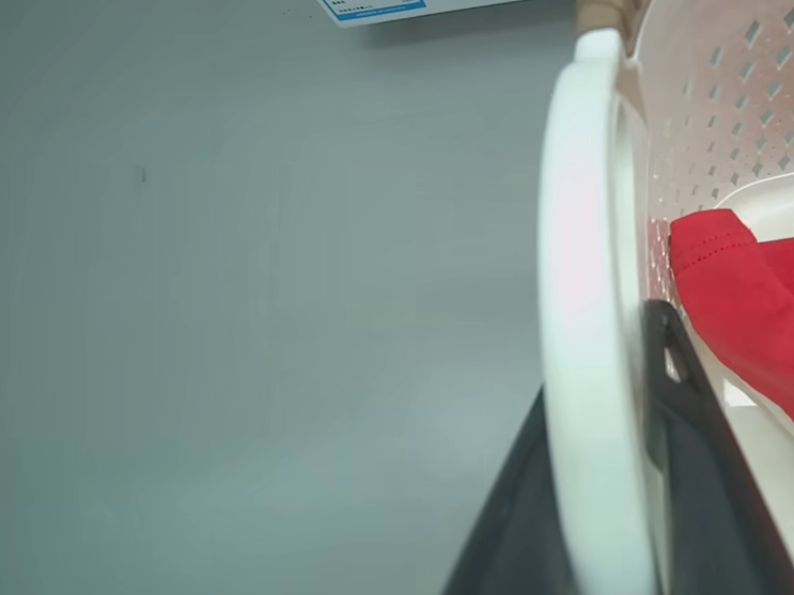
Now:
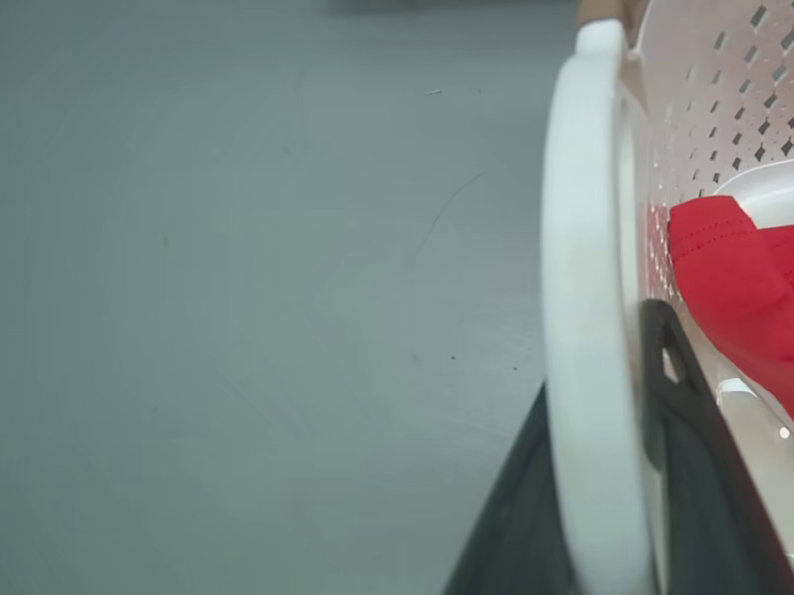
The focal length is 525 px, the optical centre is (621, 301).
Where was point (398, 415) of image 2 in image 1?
[440, 257]
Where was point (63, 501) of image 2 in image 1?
[214, 335]
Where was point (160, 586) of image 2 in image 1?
[287, 379]
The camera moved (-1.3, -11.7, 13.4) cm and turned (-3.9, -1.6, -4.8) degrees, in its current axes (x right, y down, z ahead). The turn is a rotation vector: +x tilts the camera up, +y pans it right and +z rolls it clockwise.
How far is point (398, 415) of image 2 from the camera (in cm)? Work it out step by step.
In image 1: (440, 257)
Lens distortion: small
With the camera's turn undone = (440, 257) rotated by (3.9, 1.6, 4.8) degrees = (460, 207)
Shift in y = 207 − 415 = -208 px
Pixels from centre = 207 − 301 = -94 px
Depth = (focal length × move down − pixels from centre × move ahead) / shift = (525 × (-11.7) − (-94) × 13.4) / (-208) = (-6142.5 − (-1259.6)) / (-208) = -4882.9 / (-208) = 23.5 cm
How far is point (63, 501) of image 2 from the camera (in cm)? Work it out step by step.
In image 1: (214, 335)
Lens distortion: too large to triangulate
Depth ≈ 22.7 cm
